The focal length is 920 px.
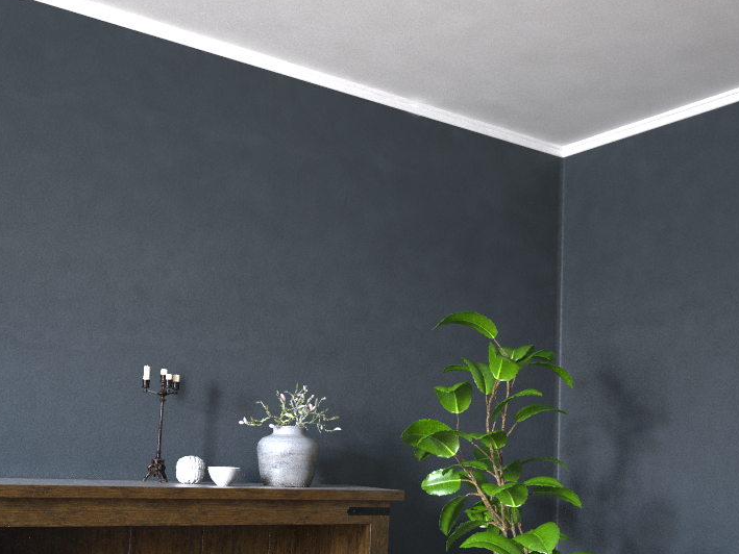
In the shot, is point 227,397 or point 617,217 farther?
point 617,217

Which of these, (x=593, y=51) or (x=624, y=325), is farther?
(x=624, y=325)

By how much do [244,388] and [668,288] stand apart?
6.69ft

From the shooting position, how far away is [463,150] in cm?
467

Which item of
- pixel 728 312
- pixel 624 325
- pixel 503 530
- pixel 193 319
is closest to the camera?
pixel 503 530

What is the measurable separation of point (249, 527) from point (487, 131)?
2327 mm

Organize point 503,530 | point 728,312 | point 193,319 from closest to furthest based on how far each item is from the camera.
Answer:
point 503,530
point 193,319
point 728,312

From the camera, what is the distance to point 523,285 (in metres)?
4.79

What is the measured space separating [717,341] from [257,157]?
2.17 meters

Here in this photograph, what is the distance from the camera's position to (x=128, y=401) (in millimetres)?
3533

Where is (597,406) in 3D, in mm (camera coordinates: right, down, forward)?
(1144, 651, 4600)

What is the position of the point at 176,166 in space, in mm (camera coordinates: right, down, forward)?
(-781, -448, 3781)

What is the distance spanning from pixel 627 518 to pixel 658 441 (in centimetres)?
41

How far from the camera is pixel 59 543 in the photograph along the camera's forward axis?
10.7 ft

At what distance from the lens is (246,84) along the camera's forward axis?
13.2 ft

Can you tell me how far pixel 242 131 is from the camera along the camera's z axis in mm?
3976

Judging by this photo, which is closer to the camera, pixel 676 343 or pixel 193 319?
pixel 193 319

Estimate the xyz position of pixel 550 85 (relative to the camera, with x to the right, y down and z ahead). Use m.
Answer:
(0.82, -0.86, 4.25)

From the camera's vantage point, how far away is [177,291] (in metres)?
3.71

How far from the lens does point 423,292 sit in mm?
4414

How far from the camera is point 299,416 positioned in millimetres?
3944

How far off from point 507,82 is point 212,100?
1.33 m

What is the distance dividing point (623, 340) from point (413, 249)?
1.14 meters
